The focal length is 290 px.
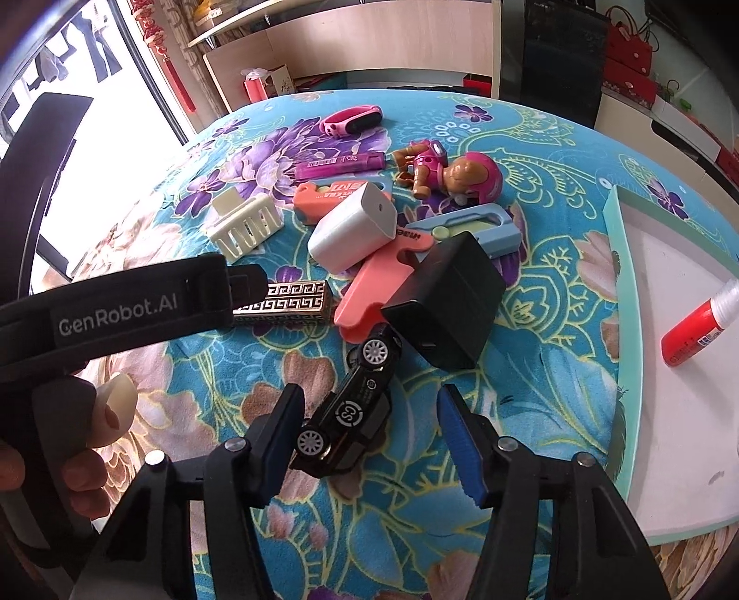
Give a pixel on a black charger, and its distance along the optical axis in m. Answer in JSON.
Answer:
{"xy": [443, 304], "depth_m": 0.107}

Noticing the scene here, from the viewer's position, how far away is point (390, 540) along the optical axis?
0.10 meters

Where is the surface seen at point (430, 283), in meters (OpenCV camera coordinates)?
(0.025, -0.013, 0.109)

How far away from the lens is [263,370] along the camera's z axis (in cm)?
14.5

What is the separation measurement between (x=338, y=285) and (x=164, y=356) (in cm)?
13.6

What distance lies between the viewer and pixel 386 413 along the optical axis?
12.0 cm

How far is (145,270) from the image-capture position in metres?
0.05

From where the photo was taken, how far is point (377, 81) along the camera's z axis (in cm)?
121.8

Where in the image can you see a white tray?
(677, 446)

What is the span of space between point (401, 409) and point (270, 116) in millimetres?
435

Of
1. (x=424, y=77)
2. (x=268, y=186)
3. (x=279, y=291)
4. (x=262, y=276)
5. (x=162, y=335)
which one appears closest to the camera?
(x=162, y=335)

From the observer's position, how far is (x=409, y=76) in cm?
111.3

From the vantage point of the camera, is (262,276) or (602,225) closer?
(262,276)

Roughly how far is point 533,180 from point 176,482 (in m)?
0.28

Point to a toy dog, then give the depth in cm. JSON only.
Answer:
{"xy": [452, 176], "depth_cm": 16.3}

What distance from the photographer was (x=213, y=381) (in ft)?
0.48

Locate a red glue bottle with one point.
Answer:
(702, 323)

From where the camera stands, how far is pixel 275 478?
7.7 centimetres

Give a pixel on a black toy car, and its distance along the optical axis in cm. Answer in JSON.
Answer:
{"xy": [346, 411], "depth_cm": 10.9}

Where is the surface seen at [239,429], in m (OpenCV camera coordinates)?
(-0.068, 0.060, 0.132)

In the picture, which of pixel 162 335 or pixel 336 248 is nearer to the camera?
pixel 162 335

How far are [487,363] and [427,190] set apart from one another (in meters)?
0.12

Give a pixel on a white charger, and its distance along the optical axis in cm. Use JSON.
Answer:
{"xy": [350, 231], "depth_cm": 13.9}
